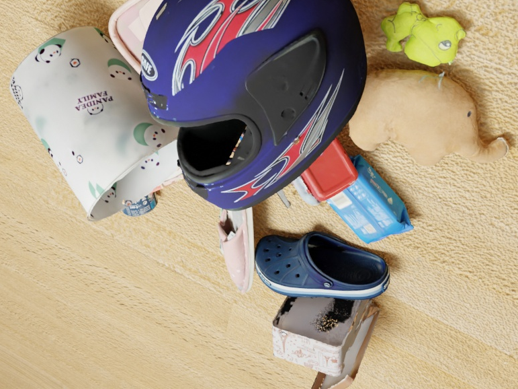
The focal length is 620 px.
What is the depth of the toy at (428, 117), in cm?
83.9
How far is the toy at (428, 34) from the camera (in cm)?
79.8
